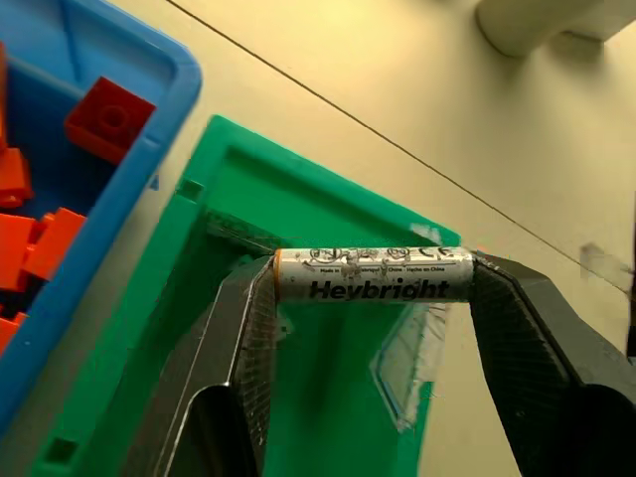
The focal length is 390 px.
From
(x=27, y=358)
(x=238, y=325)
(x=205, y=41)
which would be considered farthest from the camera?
(x=205, y=41)

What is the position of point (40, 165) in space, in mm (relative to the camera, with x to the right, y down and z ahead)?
(-122, -32, 174)

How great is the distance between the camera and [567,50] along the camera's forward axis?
0.40 metres

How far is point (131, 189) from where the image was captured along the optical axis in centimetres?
13.5

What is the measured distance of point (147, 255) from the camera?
0.12 metres

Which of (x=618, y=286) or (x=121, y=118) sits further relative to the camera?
(x=618, y=286)

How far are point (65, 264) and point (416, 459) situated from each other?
0.459ft

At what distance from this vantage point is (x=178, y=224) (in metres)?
0.13

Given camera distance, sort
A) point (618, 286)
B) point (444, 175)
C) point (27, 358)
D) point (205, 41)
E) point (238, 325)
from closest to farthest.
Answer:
1. point (238, 325)
2. point (27, 358)
3. point (205, 41)
4. point (444, 175)
5. point (618, 286)

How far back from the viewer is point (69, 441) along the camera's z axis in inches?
4.00

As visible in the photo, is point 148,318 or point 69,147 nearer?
point 148,318

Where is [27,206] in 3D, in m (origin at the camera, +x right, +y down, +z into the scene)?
(-0.123, -0.014, 0.168)

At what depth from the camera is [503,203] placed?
1.020 ft

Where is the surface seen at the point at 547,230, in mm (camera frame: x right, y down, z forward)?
(197, -7, 328)

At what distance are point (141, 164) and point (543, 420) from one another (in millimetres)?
135

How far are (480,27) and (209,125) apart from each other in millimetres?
325

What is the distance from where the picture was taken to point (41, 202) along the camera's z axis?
6.69 inches

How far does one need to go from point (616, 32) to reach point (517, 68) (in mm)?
169

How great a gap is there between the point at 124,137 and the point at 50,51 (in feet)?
0.16

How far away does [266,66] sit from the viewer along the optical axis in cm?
24.6

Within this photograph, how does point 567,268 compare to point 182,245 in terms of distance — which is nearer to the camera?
point 182,245

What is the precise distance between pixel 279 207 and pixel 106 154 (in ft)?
0.28

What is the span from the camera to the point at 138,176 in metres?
0.14
